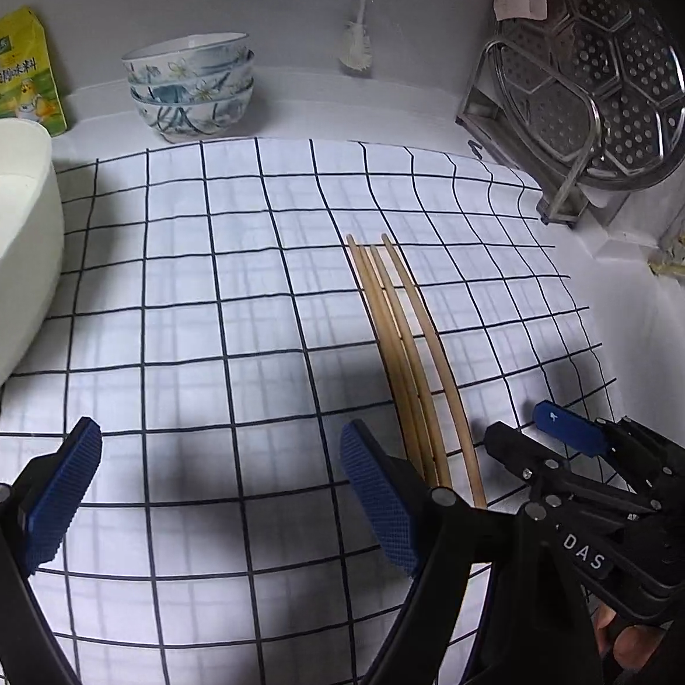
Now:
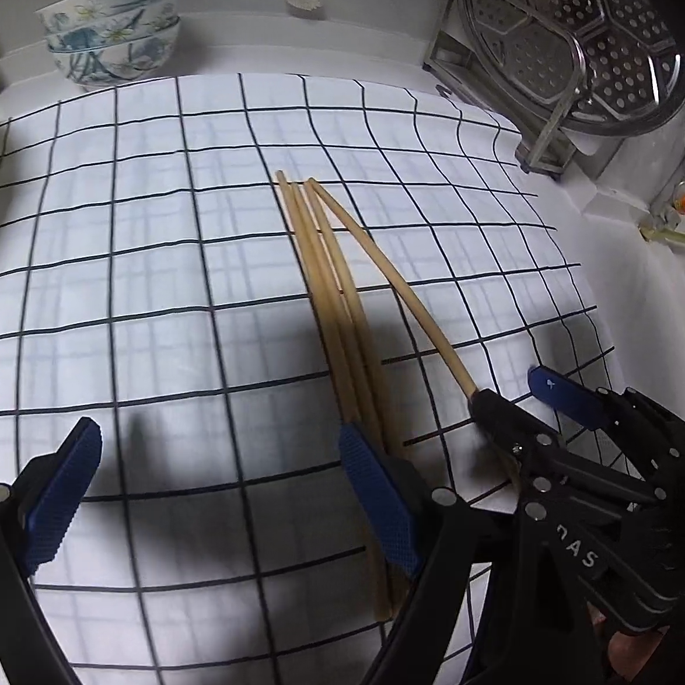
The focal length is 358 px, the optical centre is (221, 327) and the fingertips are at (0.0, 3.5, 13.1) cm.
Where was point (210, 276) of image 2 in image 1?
[303, 324]
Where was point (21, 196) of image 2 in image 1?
[122, 238]
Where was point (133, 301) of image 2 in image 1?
[243, 343]
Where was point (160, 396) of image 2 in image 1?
[269, 419]
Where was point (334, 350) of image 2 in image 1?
[397, 387]
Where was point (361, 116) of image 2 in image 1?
[410, 181]
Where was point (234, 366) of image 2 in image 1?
[324, 397]
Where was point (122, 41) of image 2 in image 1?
[208, 100]
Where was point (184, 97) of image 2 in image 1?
[263, 159]
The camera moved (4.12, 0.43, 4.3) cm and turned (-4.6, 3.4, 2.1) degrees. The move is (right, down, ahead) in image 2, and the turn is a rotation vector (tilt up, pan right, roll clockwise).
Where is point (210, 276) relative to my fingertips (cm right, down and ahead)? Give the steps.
Match in image 1: (303, 324)
Lens distortion: small
Corrected for the turn = (303, 324) rotated by (4.6, -3.4, -2.1) degrees = (281, 293)
Shift in x = 281 - 210 = 71 px
Pixels from centre = 281 - 221 = 60 px
Depth = (focal length * move right - pixels from centre * move ahead) / shift = (358 * 4.12 - 60 * 4.3) / 71 = (1474.96 - 258) / 71 = 1216.96 / 71 = 17.1 cm
Right of the camera = (x - centre x) * depth / focal length = (210 - 221) * 17.1 / 358 = -0.5 cm
Down from the camera = (y - centre y) * depth / focal length = (276 - 327) * 17.1 / 358 = -2.4 cm
Offset = (right, down, depth) - fingertips = (-0.5, -2.4, 17.1) - (0.0, 3.5, 13.1) = (-0.5, -5.9, 4.0) cm
Would closing now pinch that exact spot? no
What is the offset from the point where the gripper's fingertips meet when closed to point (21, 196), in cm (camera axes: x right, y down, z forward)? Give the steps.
Match in image 1: (122, 238)
Lens distortion: too large to triangulate
Depth: about 19.6 cm
Right of the camera: about -13.1 cm
Down from the camera: about -8.6 cm
Offset = (right, down, depth) - fingertips = (-13.1, -8.6, 19.6) - (0.0, 3.5, 13.1) = (-13.1, -12.1, 6.5) cm
Would closing now pinch that exact spot? no
